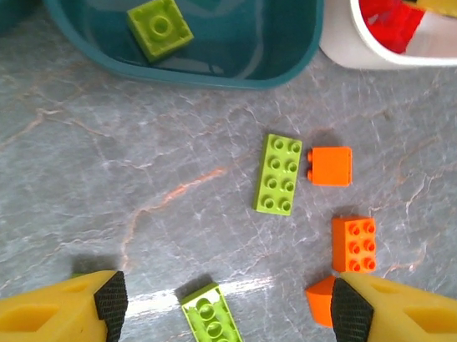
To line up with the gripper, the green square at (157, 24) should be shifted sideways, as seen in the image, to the right.
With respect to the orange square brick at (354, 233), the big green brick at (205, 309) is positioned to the left in the frame.
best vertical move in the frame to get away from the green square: down
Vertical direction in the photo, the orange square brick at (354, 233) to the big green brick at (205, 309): down.
